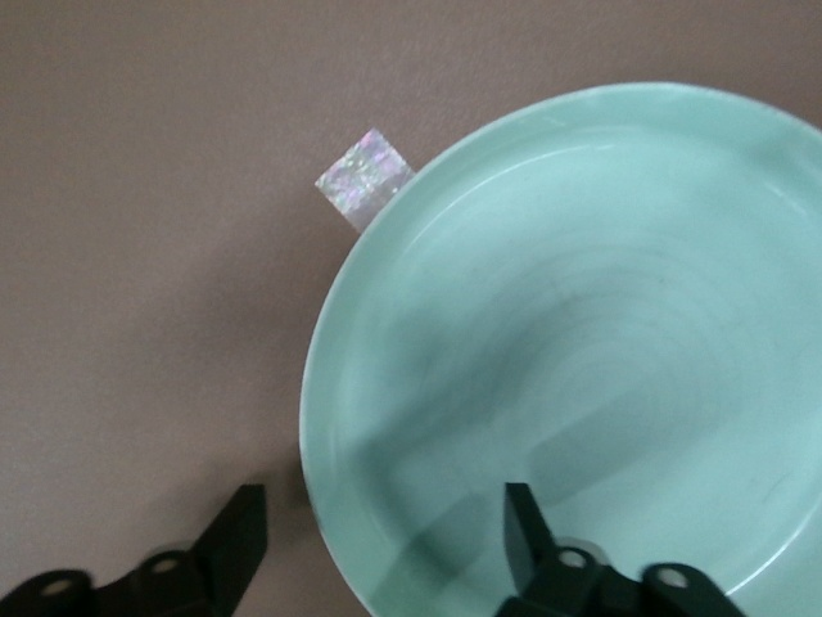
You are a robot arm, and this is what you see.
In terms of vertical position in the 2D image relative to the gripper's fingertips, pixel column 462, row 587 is further down.
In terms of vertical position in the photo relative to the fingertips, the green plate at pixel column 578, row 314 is further up.
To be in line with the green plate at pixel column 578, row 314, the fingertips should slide 6.0 cm right.
